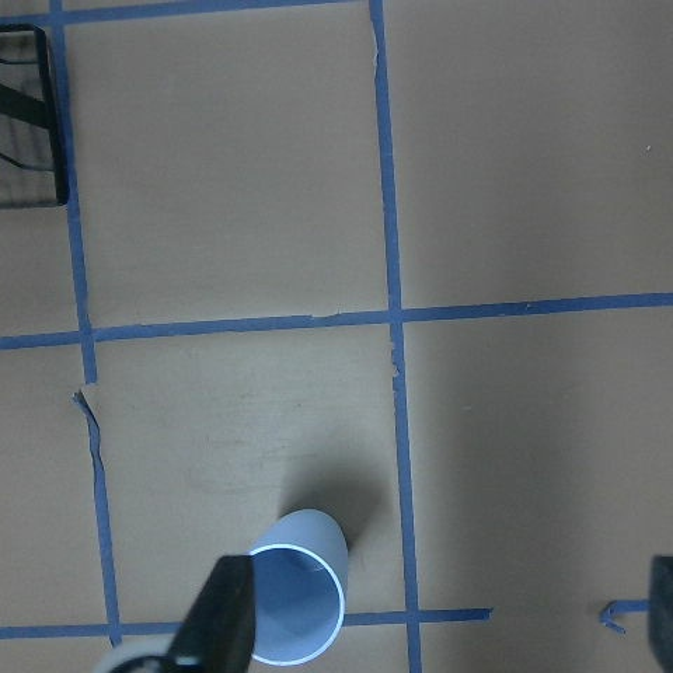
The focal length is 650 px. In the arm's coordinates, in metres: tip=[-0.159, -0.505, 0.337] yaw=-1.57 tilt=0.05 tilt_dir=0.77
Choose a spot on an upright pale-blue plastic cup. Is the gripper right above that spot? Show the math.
Upright pale-blue plastic cup: pixel (297, 604)
Where the gripper would land: (427, 382)
Gap right in the image: about -0.098 m
Gap up in the image: about -0.161 m
Image right, in the arm's axes = (cos(yaw), sin(yaw)) = (cos(-1.57), sin(-1.57)) = (0.001, -1.000)
Image up, in the arm's axes = (-sin(yaw), cos(yaw)) = (1.000, 0.001)
Move = gap right * image right + gap up * image up = -0.098 * (0.001, -1.000) + (-0.161) * (1.000, 0.001) = (-0.161, 0.098) m
Target = tip + move = (-0.159, -0.505) + (-0.161, 0.098) = (-0.320, -0.407) m
Length of the move = sqrt((-0.161)^2 + 0.098^2) = 0.188 m
Lined up (within 0.02 m)? 0.188 >= 0.02, so no
